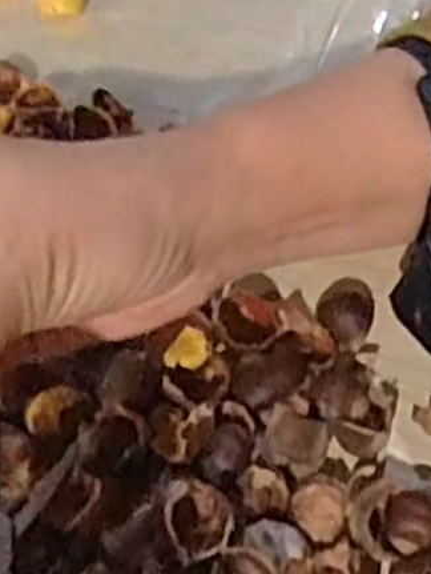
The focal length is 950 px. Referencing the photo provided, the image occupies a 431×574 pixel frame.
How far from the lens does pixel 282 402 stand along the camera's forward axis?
0.316m

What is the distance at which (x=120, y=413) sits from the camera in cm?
31.1

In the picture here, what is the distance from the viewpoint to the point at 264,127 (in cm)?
28.7

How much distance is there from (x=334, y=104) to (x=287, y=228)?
0.042m

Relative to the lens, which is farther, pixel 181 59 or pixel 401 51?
pixel 181 59

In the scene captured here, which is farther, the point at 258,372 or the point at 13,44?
the point at 13,44

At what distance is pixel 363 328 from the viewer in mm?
330

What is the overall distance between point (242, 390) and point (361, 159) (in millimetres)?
86

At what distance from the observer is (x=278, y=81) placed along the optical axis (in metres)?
0.397

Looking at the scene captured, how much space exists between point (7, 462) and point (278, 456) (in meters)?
0.086

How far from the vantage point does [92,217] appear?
255 mm

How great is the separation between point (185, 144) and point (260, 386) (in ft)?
0.288

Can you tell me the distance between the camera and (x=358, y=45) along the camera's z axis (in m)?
0.396

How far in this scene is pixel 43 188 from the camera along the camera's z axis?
0.867ft

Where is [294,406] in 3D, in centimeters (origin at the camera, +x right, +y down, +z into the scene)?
(2.6, 3.9, 31.7)

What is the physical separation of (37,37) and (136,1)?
0.156 ft

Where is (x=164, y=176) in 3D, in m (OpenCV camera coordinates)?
(-0.014, -0.031, 0.268)

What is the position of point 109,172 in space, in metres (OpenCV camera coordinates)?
(-0.030, -0.032, 0.268)

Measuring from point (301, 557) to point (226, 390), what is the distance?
58 mm

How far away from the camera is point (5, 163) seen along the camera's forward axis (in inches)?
10.67
